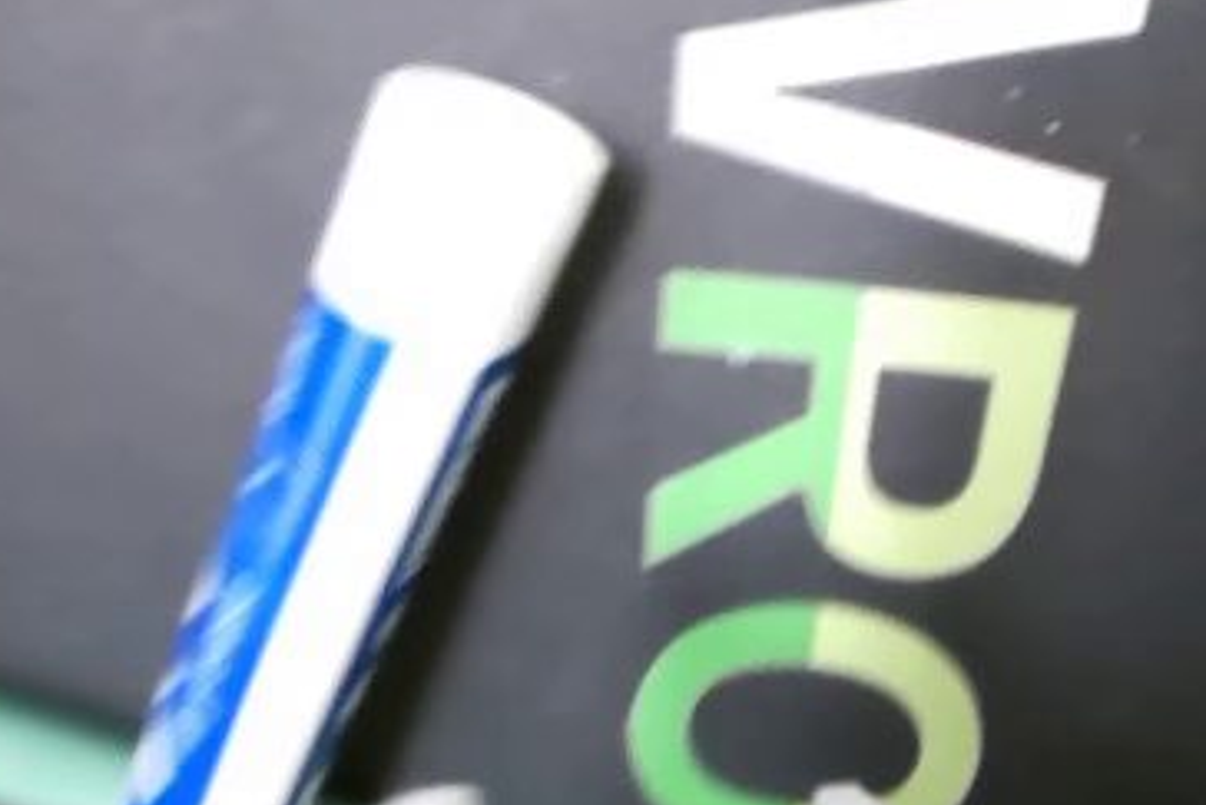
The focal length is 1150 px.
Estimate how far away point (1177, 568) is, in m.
0.116
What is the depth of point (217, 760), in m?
0.102
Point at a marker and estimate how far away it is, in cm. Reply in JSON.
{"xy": [465, 190], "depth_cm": 8.5}
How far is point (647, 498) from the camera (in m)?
0.115
